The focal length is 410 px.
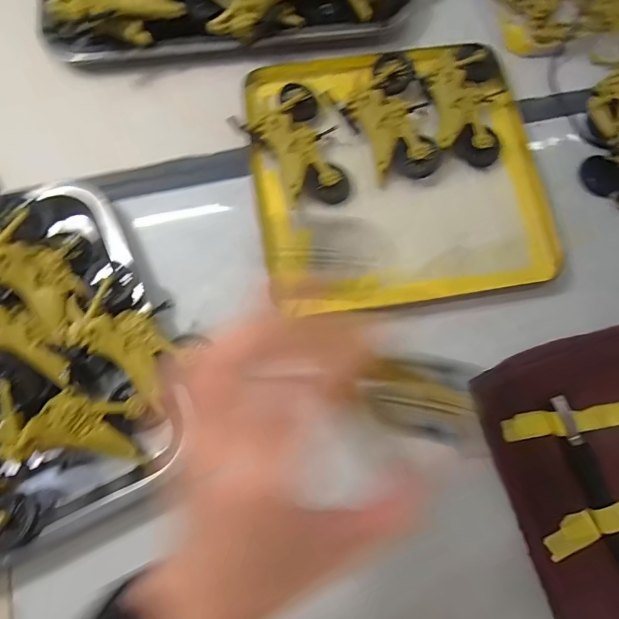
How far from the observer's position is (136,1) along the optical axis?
1.135ft

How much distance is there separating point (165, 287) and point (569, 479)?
339 millimetres

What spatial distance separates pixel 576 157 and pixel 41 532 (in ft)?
1.709

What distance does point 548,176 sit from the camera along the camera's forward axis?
36.9cm

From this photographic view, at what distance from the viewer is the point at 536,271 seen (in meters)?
0.337

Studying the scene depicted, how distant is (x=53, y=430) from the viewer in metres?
0.276

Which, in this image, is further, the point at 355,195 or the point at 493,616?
the point at 355,195

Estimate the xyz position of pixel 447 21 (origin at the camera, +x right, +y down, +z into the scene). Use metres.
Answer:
(0.141, -0.294, 0.427)

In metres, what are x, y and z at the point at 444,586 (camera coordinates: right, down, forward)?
(0.092, 0.189, 0.274)

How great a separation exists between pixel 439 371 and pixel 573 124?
1.100 feet

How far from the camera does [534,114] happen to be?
40.1 centimetres

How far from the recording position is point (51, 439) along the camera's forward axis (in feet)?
0.905

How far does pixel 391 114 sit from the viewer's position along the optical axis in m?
0.358

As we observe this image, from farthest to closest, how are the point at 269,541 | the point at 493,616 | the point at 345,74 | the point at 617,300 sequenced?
the point at 345,74 → the point at 617,300 → the point at 493,616 → the point at 269,541

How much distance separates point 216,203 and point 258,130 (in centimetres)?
7.1

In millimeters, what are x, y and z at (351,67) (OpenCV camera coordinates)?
(38, -221, 381)

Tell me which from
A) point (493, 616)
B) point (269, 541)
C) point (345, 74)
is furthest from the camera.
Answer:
point (345, 74)

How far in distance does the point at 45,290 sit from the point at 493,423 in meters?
0.343

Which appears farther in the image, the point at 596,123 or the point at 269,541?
the point at 596,123

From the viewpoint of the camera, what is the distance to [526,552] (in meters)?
0.285

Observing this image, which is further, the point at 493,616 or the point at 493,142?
the point at 493,142

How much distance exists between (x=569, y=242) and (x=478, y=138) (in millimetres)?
121

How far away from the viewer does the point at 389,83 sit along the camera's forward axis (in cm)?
37.9
